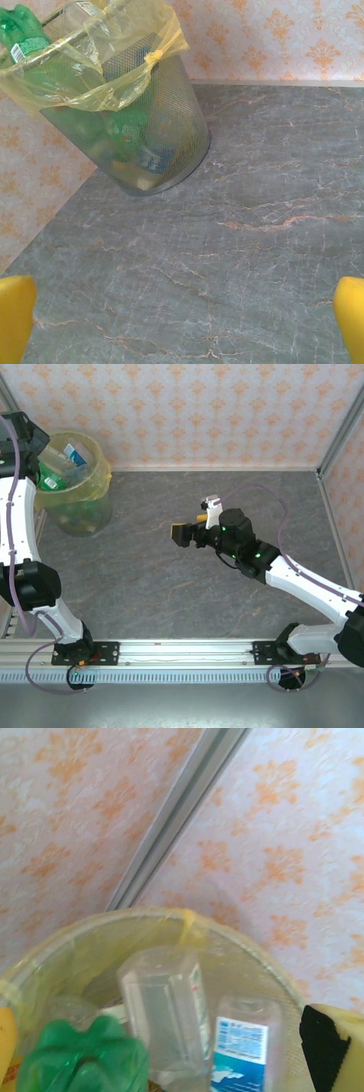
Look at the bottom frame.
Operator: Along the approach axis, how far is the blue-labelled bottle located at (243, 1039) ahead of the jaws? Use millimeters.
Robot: 99
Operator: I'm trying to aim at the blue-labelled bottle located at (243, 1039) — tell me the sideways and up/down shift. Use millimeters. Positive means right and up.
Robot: 69, -121
